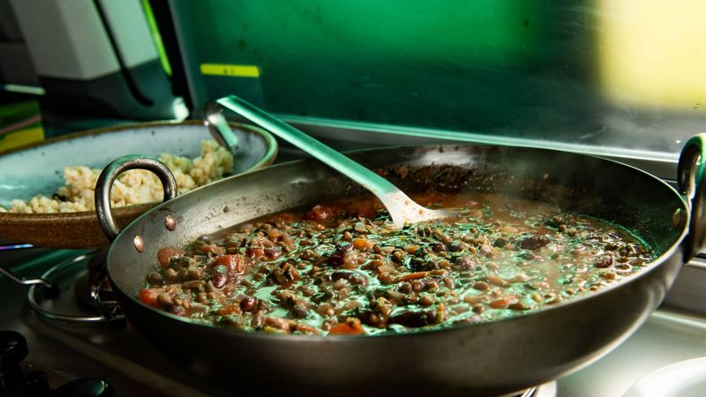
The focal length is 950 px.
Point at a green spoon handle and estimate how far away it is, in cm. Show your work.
Position in the image: (310, 146)
Endpoints: (223, 97), (396, 192)
Apparent span = √((396 - 223)² + (192 - 97)²) = 197 px
True span ≈ 15.3 cm
Distance = focal length · true span / apparent span = 950 · 15.3 / 197 = 73.8 cm
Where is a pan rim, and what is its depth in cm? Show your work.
Position in the image: (433, 329)
Endpoints: (116, 285), (685, 232)
Apparent span = √((685 - 116)² + (285 - 232)²) = 571 px
True span ≈ 31.2 cm
Distance = focal length · true span / apparent span = 950 · 31.2 / 571 = 51.9 cm
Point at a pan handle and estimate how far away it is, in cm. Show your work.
Position in the image: (111, 177)
Endpoints: (96, 212), (159, 161)
Apparent span = √((159 - 96)² + (212 - 161)²) = 81 px
True span ≈ 5.3 cm
Distance = focal length · true span / apparent span = 950 · 5.3 / 81 = 62.2 cm
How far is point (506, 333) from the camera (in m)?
0.493
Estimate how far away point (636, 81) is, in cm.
72.4
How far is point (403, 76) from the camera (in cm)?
85.5
